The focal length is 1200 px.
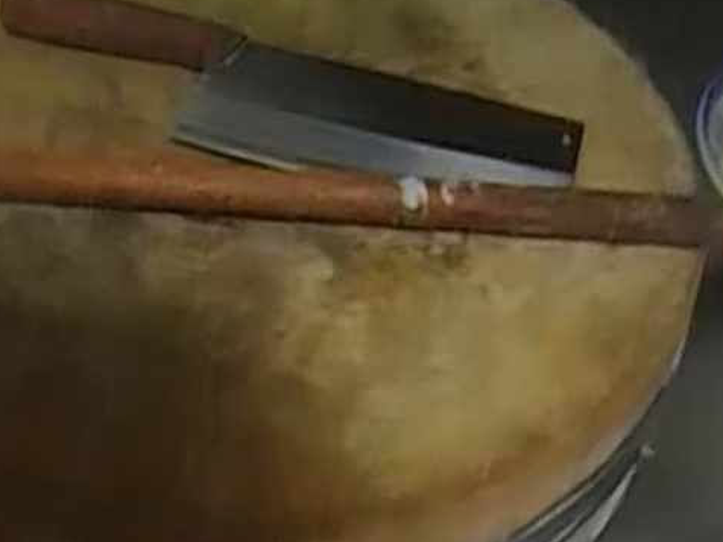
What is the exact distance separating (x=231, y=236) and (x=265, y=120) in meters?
0.082

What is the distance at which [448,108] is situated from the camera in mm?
605

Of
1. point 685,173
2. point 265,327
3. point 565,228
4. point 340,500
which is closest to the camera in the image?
point 340,500

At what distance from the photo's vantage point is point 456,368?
48.2 cm

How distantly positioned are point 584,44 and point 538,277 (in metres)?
0.164

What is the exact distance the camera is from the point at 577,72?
62.9cm

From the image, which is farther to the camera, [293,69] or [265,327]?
[293,69]

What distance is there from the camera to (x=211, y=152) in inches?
22.31

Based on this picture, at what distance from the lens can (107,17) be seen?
614 mm

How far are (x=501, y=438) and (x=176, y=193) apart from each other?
0.182m

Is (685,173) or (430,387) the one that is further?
(685,173)

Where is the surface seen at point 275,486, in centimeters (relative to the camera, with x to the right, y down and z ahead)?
(-3.1, 7.8, 43.5)

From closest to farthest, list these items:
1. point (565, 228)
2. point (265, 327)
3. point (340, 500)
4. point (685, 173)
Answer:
1. point (340, 500)
2. point (265, 327)
3. point (565, 228)
4. point (685, 173)

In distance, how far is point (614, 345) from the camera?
49.7 cm

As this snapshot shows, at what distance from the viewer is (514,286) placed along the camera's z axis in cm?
52.5

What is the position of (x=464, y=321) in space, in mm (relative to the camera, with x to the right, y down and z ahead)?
(42, 21, 503)

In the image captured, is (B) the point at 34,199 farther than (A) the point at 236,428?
Yes

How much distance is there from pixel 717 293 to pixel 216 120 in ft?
0.957

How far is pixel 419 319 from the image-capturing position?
0.502m

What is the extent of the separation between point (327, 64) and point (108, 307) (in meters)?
0.200

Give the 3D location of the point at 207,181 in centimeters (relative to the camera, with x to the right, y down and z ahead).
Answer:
(-7.0, -4.1, 54.4)

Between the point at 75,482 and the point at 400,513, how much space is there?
119 millimetres

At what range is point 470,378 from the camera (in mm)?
479
